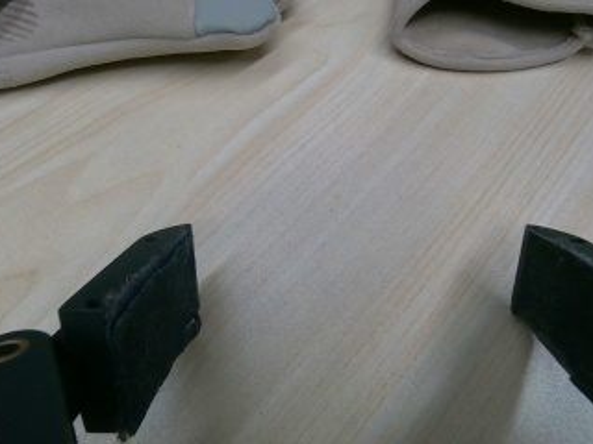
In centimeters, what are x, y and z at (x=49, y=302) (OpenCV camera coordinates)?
(-6.5, 2.1, 10.9)

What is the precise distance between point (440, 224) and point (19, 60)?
0.150 meters

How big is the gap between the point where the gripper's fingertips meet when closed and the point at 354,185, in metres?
0.020

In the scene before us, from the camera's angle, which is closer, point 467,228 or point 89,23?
point 467,228

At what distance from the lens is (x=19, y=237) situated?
0.118m

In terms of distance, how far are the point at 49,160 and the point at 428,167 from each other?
11.9cm

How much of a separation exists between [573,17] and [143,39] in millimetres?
157

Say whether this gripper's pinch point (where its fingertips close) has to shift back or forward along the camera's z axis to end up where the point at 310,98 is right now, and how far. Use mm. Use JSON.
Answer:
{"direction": "forward", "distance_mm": 26}

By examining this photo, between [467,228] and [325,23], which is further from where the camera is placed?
[325,23]

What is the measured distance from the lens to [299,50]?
150mm

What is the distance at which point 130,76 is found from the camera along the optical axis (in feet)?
0.481

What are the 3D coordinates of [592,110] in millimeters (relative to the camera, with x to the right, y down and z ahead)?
(102, -39, 131)

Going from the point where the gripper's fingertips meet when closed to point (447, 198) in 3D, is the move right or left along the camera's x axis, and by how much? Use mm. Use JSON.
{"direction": "right", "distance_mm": 29}

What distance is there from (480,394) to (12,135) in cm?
15.8

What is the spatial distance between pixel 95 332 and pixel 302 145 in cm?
8.7

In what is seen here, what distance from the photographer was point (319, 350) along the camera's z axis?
10.0 centimetres

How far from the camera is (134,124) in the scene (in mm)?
136

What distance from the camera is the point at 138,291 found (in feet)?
0.216

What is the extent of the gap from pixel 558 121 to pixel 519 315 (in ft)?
0.241

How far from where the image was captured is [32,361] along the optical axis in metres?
0.055

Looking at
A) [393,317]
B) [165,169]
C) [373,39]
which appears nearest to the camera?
[393,317]

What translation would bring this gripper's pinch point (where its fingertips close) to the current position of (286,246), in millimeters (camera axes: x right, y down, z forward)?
(-19, -1, 0)

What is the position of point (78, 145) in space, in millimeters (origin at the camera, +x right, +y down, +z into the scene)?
(-70, -25, 133)

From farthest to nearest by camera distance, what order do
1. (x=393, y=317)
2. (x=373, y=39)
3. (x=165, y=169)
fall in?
(x=373, y=39)
(x=165, y=169)
(x=393, y=317)

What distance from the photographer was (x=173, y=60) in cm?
15.0

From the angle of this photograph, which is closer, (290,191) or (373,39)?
(290,191)

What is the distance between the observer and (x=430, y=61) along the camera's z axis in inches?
5.63
